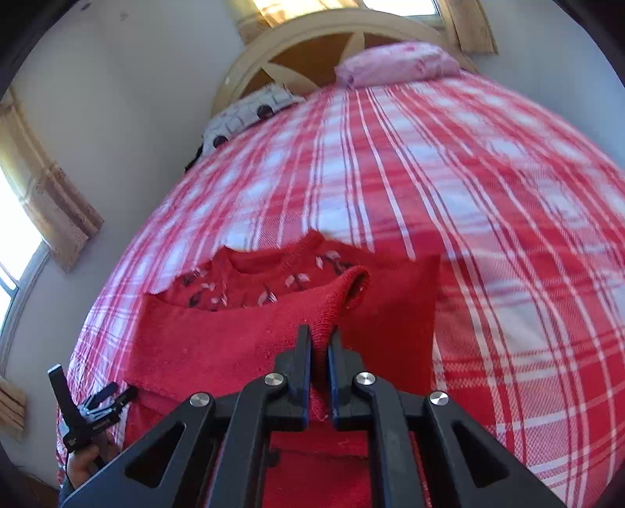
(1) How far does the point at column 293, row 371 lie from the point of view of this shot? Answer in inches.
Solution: 3.1 inches.
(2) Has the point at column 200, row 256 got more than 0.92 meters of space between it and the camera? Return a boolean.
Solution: False
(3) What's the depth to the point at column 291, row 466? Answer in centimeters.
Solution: 13.3 centimeters.
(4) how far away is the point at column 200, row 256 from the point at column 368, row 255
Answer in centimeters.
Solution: 28.8 centimeters.
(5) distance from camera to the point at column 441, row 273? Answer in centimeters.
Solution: 20.1 centimeters.
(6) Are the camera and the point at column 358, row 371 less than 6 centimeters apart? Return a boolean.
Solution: False
